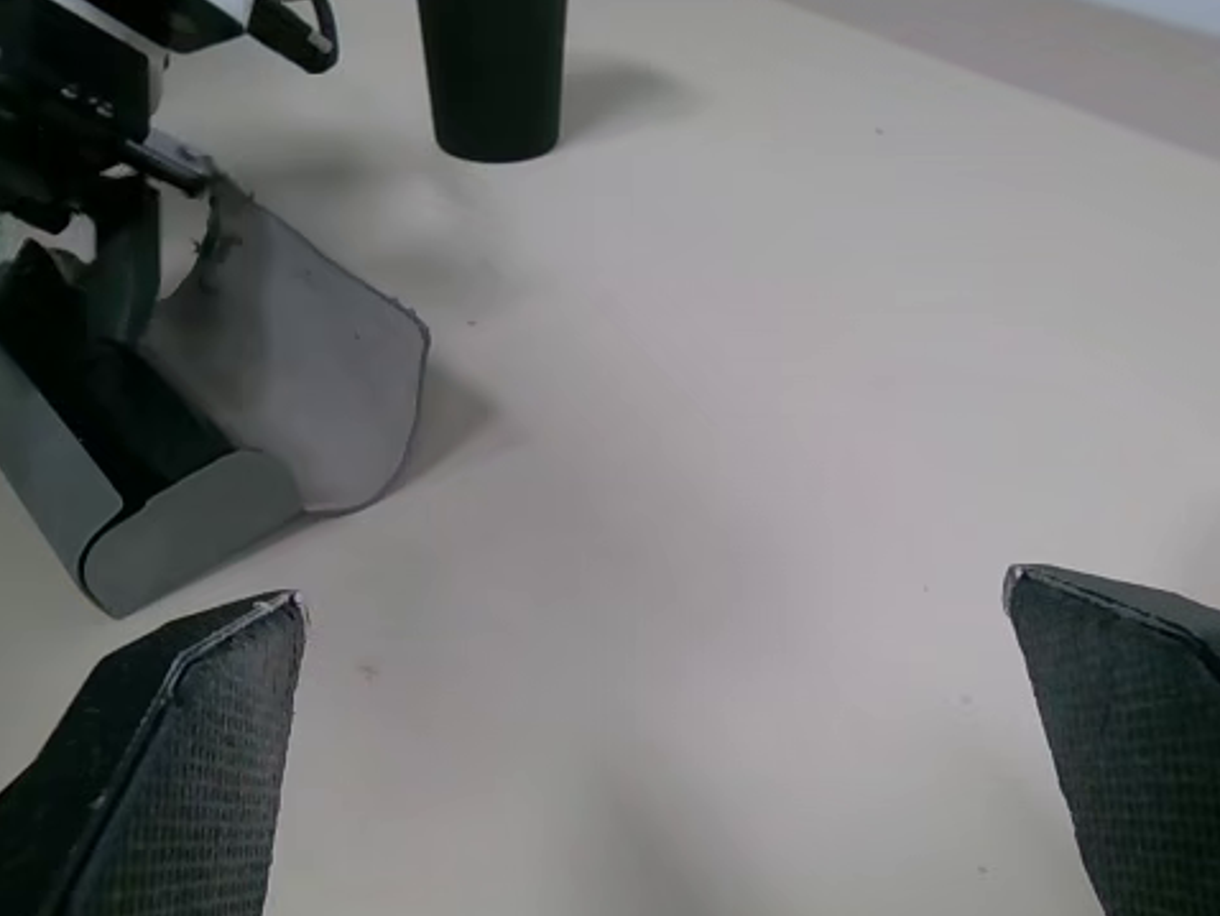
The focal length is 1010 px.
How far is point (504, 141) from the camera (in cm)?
45.9
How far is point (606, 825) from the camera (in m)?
0.205
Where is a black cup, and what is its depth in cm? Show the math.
Location: (493, 3)
Edges: (427, 57), (562, 57)
Apparent span = 562 - 427 = 135 px
True span: about 6.0 cm
Distance = focal length * true span / apparent span = 1010 * 6.0 / 135 = 44.9 cm
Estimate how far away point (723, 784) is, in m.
0.211
